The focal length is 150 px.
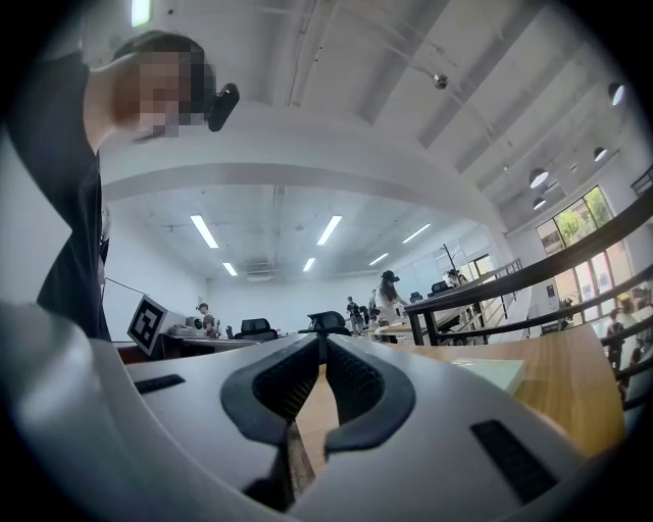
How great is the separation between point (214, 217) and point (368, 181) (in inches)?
136.02

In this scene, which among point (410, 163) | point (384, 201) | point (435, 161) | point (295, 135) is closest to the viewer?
point (295, 135)

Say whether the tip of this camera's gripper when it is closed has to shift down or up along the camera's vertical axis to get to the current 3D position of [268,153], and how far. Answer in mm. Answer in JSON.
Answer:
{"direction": "up", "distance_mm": 926}

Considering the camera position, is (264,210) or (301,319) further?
(301,319)

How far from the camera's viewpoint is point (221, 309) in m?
5.261

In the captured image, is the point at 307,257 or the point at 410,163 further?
the point at 307,257

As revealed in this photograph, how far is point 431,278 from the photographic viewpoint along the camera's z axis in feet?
16.536

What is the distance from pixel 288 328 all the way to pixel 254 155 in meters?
5.890

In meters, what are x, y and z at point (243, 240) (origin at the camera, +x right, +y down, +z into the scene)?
(-2.374, -0.527, 4.167)

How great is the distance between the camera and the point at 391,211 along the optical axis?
179.10 inches

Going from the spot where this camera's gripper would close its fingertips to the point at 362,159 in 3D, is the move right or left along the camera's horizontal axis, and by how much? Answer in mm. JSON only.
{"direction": "right", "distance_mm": 418}

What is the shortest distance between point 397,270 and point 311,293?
3.788 meters

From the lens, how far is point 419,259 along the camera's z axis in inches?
218.00

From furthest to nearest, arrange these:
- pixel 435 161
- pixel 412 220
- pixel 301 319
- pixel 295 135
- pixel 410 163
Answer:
pixel 301 319 → pixel 412 220 → pixel 435 161 → pixel 410 163 → pixel 295 135

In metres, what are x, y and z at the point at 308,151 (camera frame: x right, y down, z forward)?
(-0.149, -0.986, 1.248)

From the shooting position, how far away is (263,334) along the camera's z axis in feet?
5.673

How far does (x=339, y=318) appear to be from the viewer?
1172 millimetres

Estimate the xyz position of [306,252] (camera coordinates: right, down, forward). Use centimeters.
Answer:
(-68.3, -21.8, 572.4)

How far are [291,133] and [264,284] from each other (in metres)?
5.677

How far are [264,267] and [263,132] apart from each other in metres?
5.333

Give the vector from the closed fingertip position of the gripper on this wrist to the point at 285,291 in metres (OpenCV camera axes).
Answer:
(-1.620, 1.303, 6.024)

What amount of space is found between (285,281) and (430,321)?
589.1 cm

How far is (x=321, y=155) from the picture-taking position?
1279 millimetres

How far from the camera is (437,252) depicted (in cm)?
502.4

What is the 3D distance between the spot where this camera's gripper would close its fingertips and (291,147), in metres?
1.554

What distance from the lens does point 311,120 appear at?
5.136 ft

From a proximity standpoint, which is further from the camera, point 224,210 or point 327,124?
point 224,210
